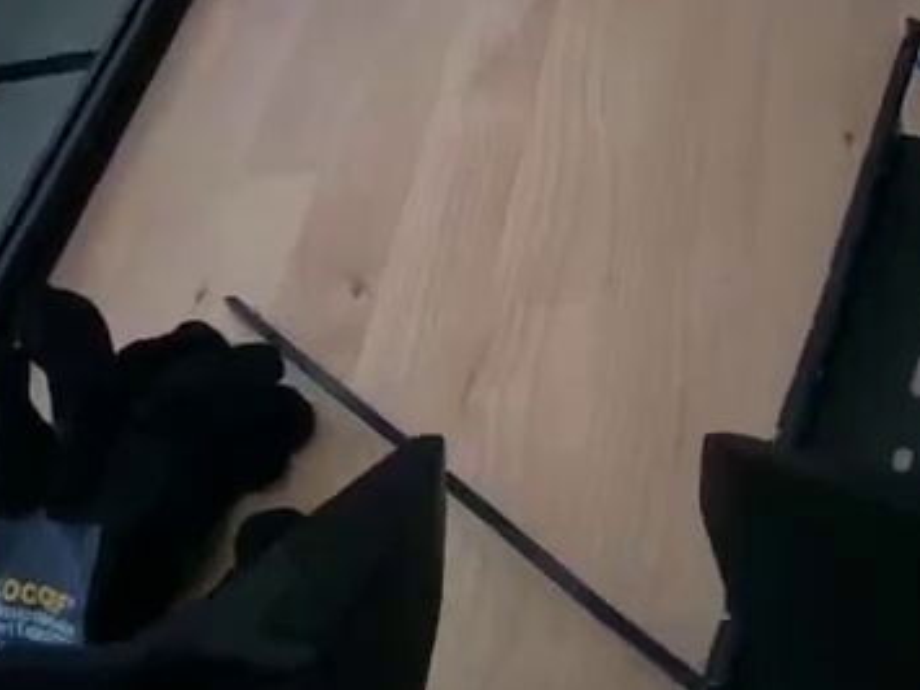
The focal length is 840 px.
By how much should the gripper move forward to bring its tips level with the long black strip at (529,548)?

4.1 inches

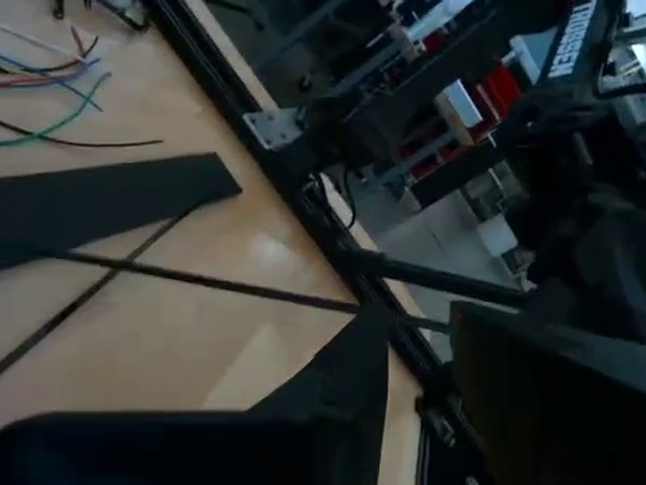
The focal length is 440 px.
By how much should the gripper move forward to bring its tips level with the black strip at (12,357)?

3.4 inches

